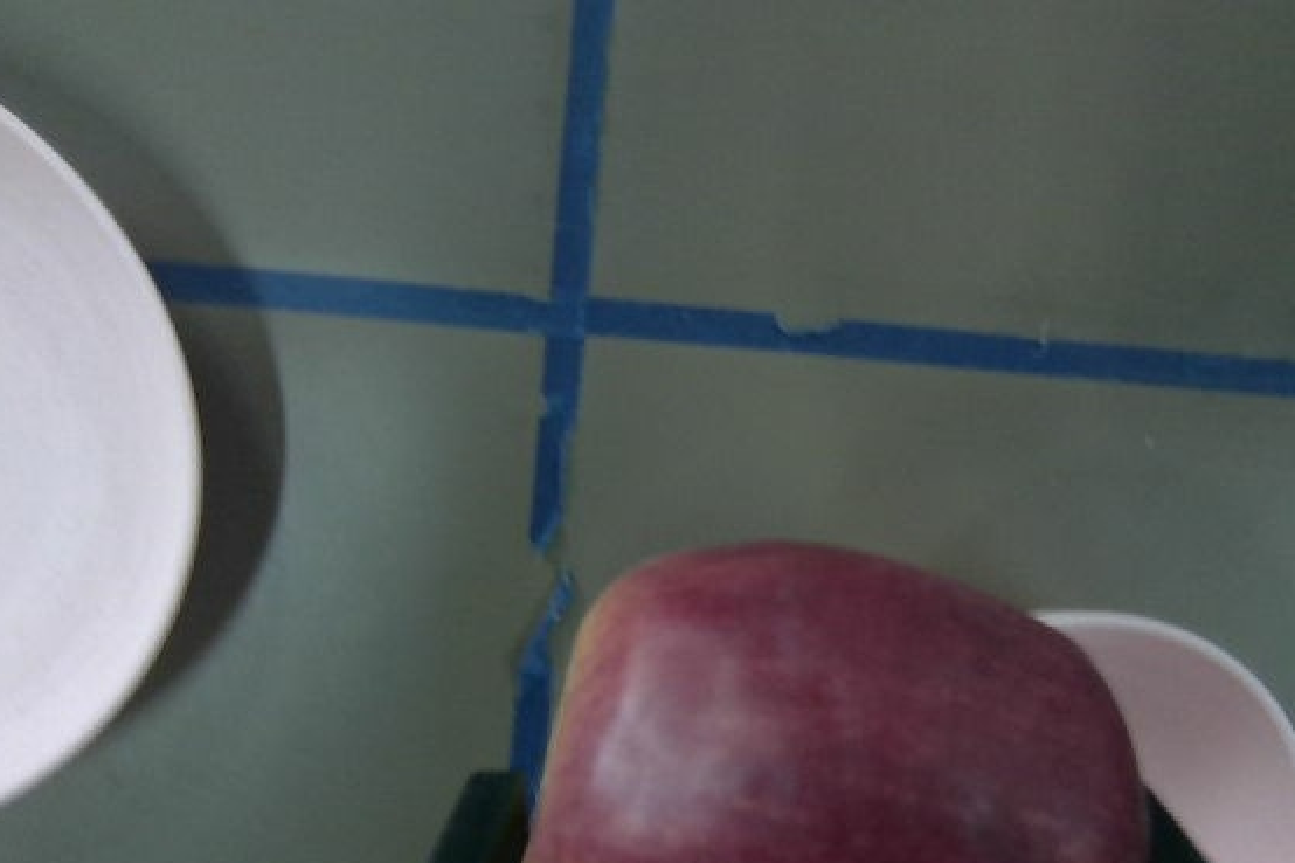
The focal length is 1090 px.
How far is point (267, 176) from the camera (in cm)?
27.0
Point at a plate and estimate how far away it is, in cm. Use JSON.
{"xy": [40, 609], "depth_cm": 27.9}
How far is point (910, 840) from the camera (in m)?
0.113
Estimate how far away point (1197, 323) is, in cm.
29.4
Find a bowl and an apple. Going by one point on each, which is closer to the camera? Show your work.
Bowl: at (1221, 740), depth ~ 28.2 cm
Apple: at (835, 829), depth ~ 11.3 cm
Depths: 11.3 < 28.2
Answer: apple
